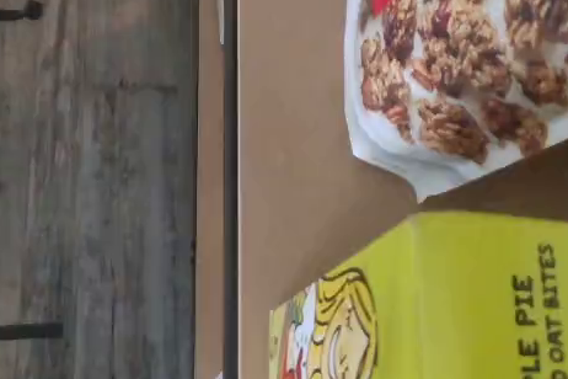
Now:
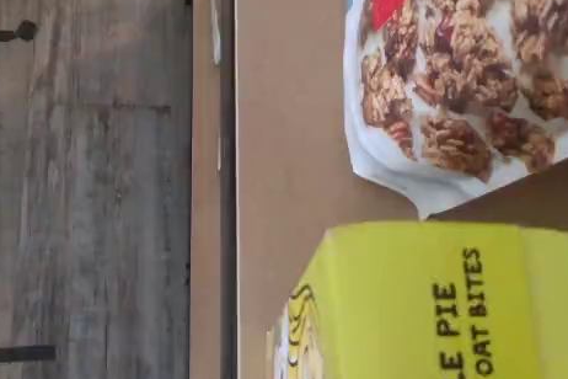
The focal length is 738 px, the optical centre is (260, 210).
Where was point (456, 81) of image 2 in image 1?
[452, 67]
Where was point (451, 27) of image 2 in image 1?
[448, 13]
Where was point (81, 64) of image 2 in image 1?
[88, 44]
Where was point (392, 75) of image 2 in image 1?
[391, 60]
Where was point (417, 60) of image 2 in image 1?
[415, 45]
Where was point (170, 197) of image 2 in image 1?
[176, 178]
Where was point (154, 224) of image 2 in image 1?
[160, 204]
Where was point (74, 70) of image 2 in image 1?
[80, 50]
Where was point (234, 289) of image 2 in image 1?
[235, 269]
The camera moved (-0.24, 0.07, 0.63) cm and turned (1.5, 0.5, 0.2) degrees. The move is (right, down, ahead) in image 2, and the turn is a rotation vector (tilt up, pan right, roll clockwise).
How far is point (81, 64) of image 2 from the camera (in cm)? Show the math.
Same point in image 1: (88, 44)
Lens distortion: small
With the camera's turn undone = (88, 44) rotated by (-1.5, -0.5, -0.2) degrees = (82, 64)
Disparity in x = 82 - 81 = 1 px, too small to triangulate
Estimated depth ≈ 108.7 cm
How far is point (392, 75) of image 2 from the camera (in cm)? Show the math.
Same point in image 1: (391, 60)
Lens distortion: small
With the camera's turn undone = (391, 60) rotated by (-1.5, -0.5, -0.2) degrees = (383, 80)
Disparity in x = 383 - 392 = -9 px, too small to triangulate
Estimated depth ≈ 26.1 cm
